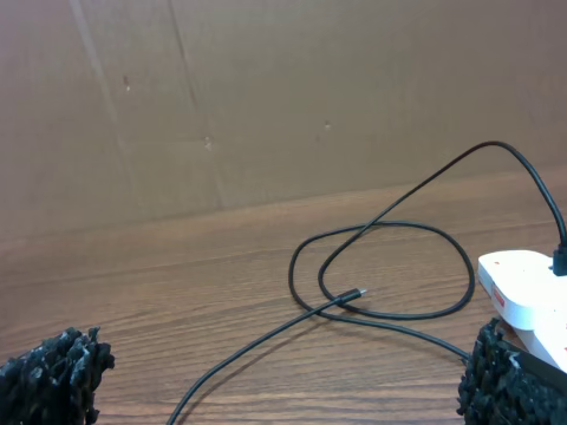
> What's the along-axis gap between the gripper tips and the connector @ 564,259? (Unit: centimeters)
around 16.2 cm
> Should the end effector go left or right so it's aligned with the connector @ 564,259?
right
